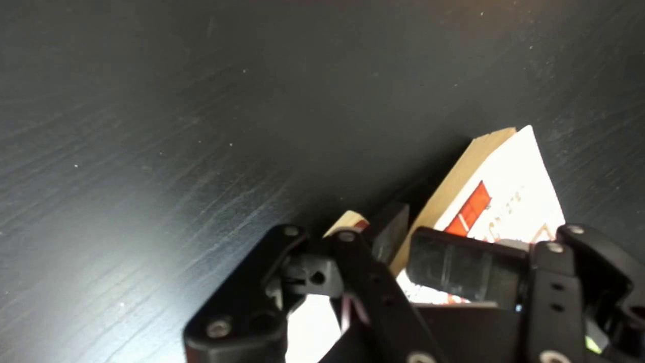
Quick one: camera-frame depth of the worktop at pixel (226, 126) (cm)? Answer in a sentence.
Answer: The z-distance from the camera to the worktop at pixel (226, 126) is 18.7 cm.
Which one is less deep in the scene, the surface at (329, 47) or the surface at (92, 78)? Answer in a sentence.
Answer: Weighing the surface at (329, 47) against the surface at (92, 78) for camera distance, the nearer is the surface at (92, 78).
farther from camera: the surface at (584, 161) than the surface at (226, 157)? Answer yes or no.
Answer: yes
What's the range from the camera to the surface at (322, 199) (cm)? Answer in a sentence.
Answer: From the lens, the surface at (322, 199) is about 20.2 cm away.
